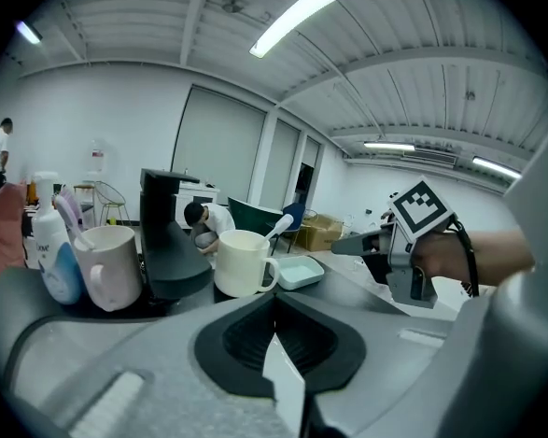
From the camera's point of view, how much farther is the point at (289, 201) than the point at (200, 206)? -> 7.6 ft
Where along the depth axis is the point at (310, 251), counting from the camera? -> 8.3 ft
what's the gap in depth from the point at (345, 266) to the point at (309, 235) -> 1.3 ft
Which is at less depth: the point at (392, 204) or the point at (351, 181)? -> the point at (392, 204)
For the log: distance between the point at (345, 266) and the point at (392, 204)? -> 7.9 ft
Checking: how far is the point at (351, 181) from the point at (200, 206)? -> 15.9 ft
